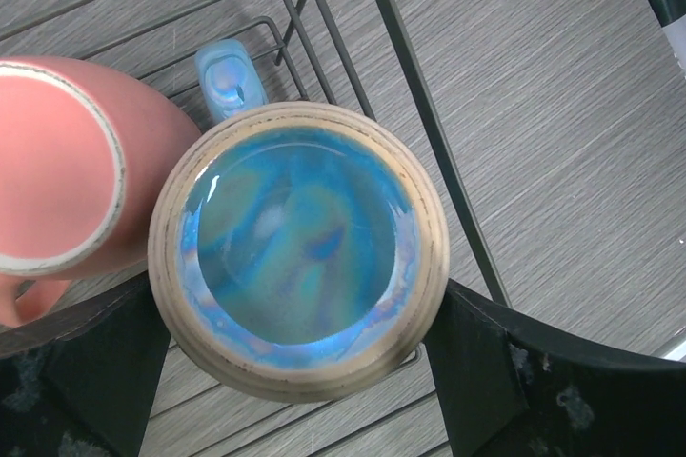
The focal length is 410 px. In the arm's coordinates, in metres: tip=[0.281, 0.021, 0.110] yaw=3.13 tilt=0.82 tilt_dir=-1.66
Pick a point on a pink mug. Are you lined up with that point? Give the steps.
Pink mug: pixel (21, 167)
Spot straight below the gripper: (295, 276)
Error right in the picture: about -0.076 m
Error up in the picture: about 0.036 m
Picture right, in the arm's axes = (cos(yaw), sin(yaw)) = (cos(3.13), sin(3.13)) = (-1.000, 0.012)
Picture up, in the arm's axes = (-sin(yaw), cos(yaw)) = (-0.012, -1.000)
Move = error right * picture right + error up * picture up = -0.076 * (-1.000, 0.012) + 0.036 * (-0.012, -1.000) = (0.076, -0.037) m
Target = tip + move = (0.281, 0.021) + (0.076, -0.037) = (0.357, -0.016) m
Length of the move = sqrt(0.076^2 + (-0.037)^2) = 0.085 m
Lined up (within 0.02 m)? 0.085 >= 0.02, so no
